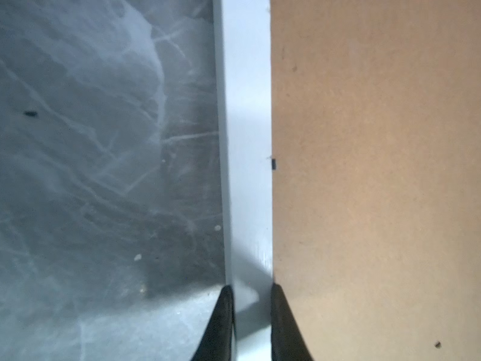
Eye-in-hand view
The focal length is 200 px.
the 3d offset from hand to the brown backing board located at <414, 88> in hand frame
It needs 0.078 m to the right, 0.082 m up and 0.043 m forward.

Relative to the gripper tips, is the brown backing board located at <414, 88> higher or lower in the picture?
In the picture, the brown backing board located at <414, 88> appears higher than the gripper tips.

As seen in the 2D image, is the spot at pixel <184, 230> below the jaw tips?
No.

